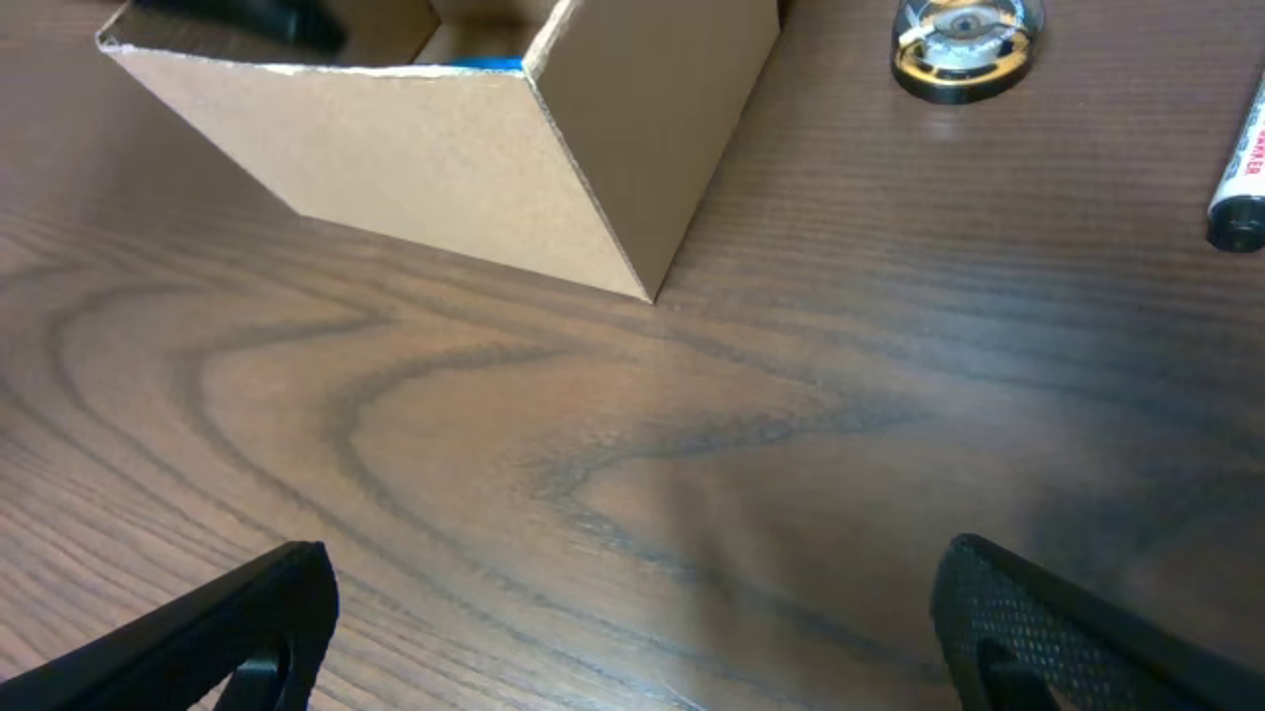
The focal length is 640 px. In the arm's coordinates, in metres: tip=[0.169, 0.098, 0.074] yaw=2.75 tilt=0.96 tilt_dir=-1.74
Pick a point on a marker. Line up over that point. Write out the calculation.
Marker: at (1236, 214)
Where the gripper would land: (730, 637)
Gap right in the picture ≈ 0.142 m
Gap up in the picture ≈ 0.097 m
Picture right, in the arm's axes = (cos(yaw), sin(yaw)) = (cos(2.75), sin(2.75)) = (-0.924, 0.382)
Picture up, in the arm's axes = (-sin(yaw), cos(yaw)) = (-0.382, -0.924)
Move = gap right × picture right + gap up × picture up = 0.142 × (-0.924, 0.382) + 0.097 × (-0.382, -0.924) = (-0.168, -0.035) m
New position = tip + move = (0.169, 0.098) + (-0.168, -0.035) = (0.001, 0.063) m
Length of the move = √((-0.168)² + (-0.035)²) = 0.172 m
Lined up before the move (within 0.02 m)? 0.172 ≥ 0.02, so no
